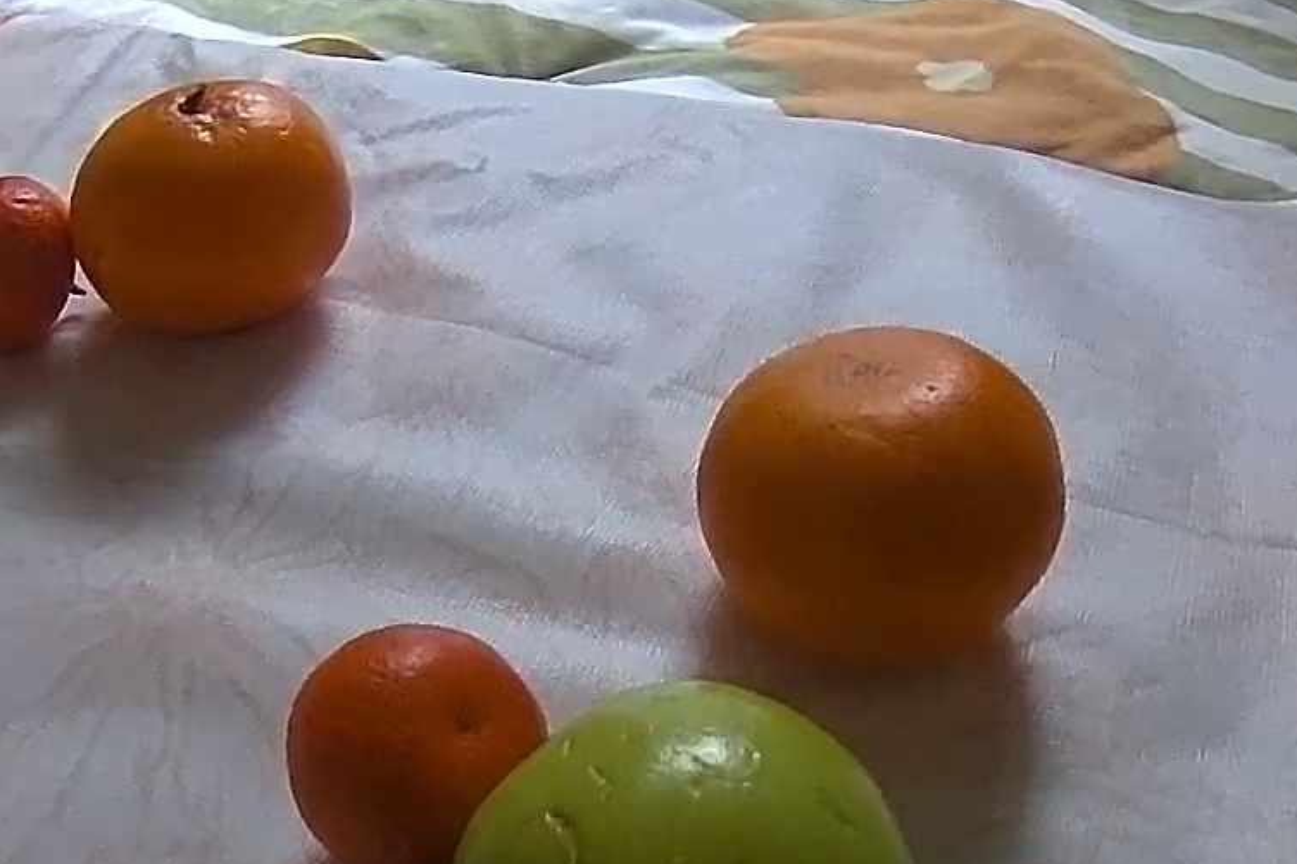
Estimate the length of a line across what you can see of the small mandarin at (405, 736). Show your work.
True size ≈ 3.7 cm
Endpoints: (323, 850), (477, 637)
Apparent size = √((477 - 323)² + (850 - 637)²) = 263 px
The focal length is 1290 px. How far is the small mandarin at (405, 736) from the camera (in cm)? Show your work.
Distance = focal length · true size / apparent size = 1290 · 3.7 / 263 = 18.1 cm
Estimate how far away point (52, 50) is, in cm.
36.0
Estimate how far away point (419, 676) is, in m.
0.170
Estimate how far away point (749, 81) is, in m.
0.727
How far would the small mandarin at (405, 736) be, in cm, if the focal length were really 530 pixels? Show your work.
Distance = focal length · true size / apparent size = 530 · 3.7 / 263 = 7.5 cm
